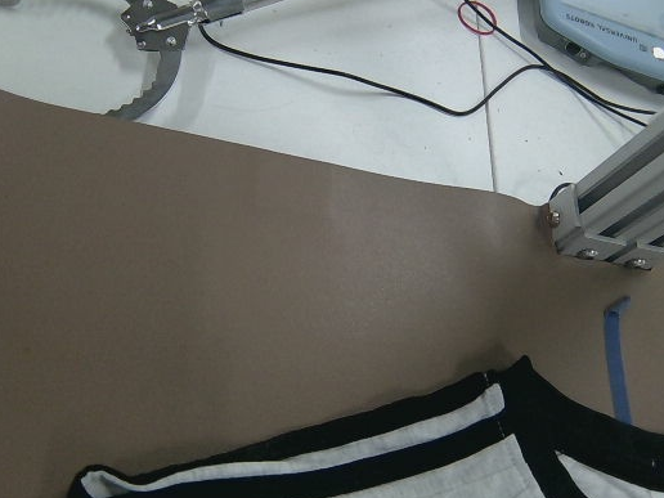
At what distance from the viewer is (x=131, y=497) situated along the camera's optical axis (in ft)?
0.707

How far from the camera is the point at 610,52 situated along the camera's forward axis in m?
0.564

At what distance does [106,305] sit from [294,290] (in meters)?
0.081

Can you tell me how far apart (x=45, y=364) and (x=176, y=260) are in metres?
0.067

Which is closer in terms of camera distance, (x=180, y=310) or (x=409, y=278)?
(x=180, y=310)

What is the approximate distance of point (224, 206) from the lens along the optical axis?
0.285 metres

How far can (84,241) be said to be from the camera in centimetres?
25.8

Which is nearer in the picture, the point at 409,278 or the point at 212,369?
the point at 212,369

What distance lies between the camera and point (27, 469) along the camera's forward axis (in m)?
0.217

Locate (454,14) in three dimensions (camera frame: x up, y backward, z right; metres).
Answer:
(0.222, -0.566, 0.117)

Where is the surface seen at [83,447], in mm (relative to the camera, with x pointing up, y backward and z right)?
(-74, -225, -93)

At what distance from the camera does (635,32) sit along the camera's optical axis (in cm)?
59.5

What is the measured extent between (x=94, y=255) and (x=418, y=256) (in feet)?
0.504

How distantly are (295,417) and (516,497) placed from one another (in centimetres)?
10.5

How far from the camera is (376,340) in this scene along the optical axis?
279 millimetres

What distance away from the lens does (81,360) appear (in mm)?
238

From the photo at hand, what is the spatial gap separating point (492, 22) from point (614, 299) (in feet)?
1.150

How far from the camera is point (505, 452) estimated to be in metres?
0.270

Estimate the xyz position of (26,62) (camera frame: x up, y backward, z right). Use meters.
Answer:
(0.126, -0.407, -0.206)

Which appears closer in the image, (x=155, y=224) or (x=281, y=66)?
(x=155, y=224)

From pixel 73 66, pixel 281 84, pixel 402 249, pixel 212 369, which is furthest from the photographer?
pixel 281 84

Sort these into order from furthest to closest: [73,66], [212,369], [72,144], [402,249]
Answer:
[73,66] > [402,249] > [72,144] > [212,369]

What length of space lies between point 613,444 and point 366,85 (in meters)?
0.326
